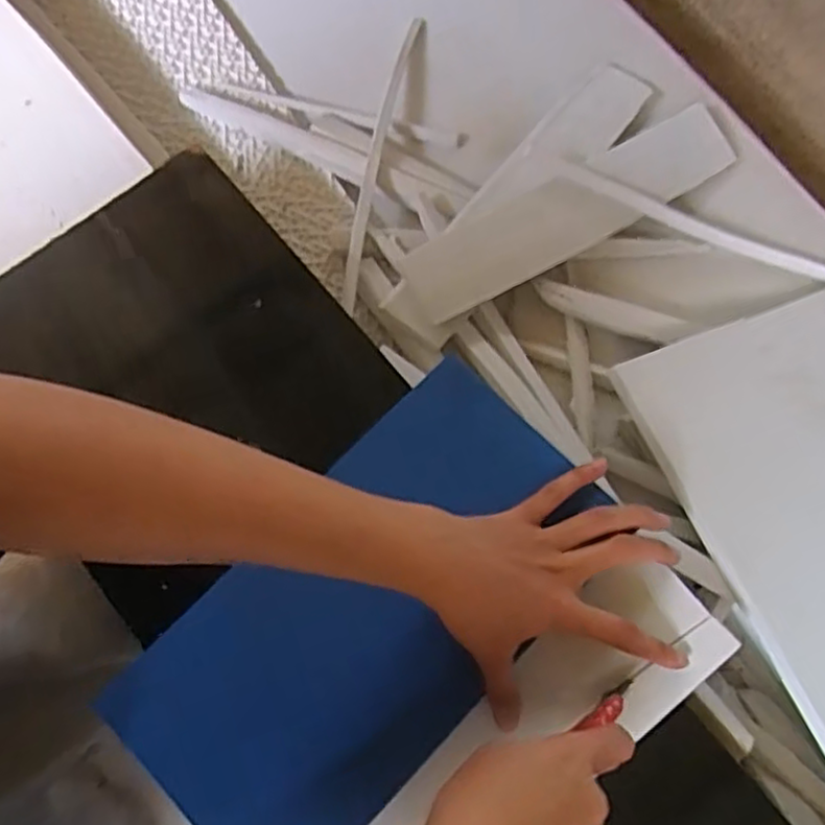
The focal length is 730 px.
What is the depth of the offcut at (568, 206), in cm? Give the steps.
Endpoints: (409, 299), (726, 140)
Physical span ≈ 26.0 cm
Apparent span = √((726 − 409)² + (299 − 140)²) = 355 px
Depth = focal length × physical span / apparent span = 730 × 26.0 / 355 = 53.5 cm
